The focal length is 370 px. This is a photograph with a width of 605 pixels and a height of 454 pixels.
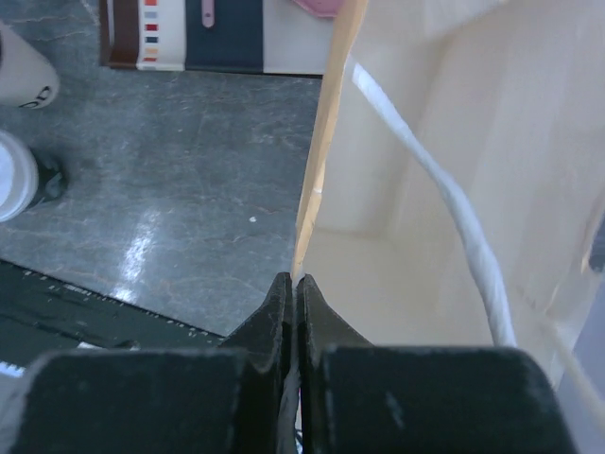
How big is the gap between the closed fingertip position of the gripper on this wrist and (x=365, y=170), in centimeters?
26.0

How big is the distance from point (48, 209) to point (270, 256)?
27.0 cm

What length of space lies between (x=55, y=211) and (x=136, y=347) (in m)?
0.191

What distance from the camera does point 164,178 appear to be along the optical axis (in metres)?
0.443

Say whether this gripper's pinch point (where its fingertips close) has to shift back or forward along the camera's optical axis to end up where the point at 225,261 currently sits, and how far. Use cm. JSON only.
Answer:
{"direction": "forward", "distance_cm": 30.7}

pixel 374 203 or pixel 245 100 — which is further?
pixel 245 100

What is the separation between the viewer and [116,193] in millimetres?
440

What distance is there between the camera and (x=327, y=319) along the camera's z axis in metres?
0.095

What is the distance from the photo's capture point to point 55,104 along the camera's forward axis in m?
0.426

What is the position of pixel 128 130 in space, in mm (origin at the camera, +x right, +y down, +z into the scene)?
(-204, -115, 435)

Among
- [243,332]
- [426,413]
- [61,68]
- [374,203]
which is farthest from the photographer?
[61,68]

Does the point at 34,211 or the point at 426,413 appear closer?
the point at 426,413

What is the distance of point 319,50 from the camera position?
17.37 inches

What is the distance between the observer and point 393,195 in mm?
393

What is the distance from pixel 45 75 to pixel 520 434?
50.4 centimetres

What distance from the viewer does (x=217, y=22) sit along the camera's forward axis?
16.96 inches

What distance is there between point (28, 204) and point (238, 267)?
0.738 feet

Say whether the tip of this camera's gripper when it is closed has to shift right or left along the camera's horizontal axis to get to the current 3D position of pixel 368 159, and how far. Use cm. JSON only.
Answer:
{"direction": "right", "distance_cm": 7.1}

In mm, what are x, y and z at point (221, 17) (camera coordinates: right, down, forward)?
(-93, -247, 431)

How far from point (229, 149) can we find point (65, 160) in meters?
0.192

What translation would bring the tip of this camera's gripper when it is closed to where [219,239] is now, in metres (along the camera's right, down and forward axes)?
(-0.097, -0.006, 0.304)

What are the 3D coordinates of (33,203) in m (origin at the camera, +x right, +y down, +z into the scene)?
(-0.267, -0.024, 0.365)

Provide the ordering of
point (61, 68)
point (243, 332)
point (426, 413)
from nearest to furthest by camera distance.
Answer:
1. point (426, 413)
2. point (243, 332)
3. point (61, 68)

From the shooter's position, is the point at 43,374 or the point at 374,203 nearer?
the point at 43,374

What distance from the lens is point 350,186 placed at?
389mm

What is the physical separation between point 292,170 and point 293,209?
4.7cm

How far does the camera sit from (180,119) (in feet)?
1.439
